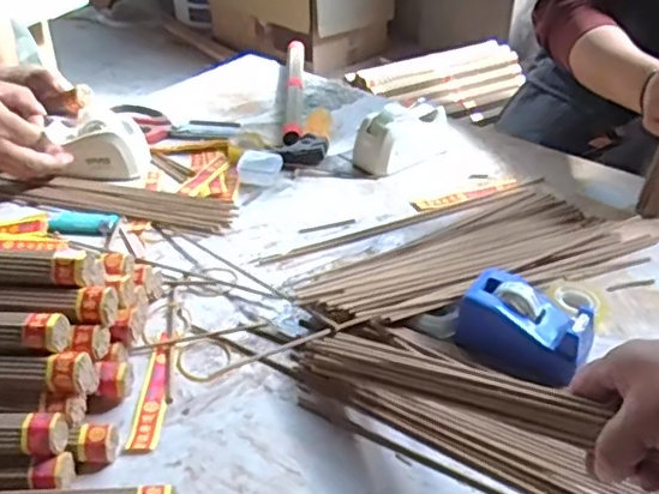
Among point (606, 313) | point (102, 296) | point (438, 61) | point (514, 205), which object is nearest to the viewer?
point (102, 296)

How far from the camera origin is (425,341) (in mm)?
565

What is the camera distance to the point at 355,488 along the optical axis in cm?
46.6

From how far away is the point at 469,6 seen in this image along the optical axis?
201.1 centimetres

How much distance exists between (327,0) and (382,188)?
4.279 feet

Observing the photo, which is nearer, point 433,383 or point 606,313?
point 433,383

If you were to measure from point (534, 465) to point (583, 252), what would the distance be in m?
0.264

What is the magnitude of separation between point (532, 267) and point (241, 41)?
69.85 inches

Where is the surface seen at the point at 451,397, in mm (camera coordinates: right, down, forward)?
(91, 112, 527)

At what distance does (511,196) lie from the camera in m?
0.765

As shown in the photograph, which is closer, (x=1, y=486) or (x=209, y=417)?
(x=1, y=486)

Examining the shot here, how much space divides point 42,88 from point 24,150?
0.109 metres

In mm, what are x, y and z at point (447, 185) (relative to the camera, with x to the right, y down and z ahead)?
(130, -68, 780)

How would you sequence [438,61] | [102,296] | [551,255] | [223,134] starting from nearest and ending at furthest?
1. [102,296]
2. [551,255]
3. [223,134]
4. [438,61]

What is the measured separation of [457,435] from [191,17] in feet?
6.982

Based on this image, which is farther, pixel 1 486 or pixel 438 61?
pixel 438 61

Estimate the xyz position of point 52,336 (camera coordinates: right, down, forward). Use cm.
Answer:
(-18.3, 5.9, 46.7)

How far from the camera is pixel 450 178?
793 millimetres

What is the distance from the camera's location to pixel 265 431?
50.4 centimetres

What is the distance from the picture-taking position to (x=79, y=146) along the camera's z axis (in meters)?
0.765

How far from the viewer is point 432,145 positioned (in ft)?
2.685

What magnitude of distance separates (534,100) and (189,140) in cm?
48.1

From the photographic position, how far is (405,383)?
1.754 ft
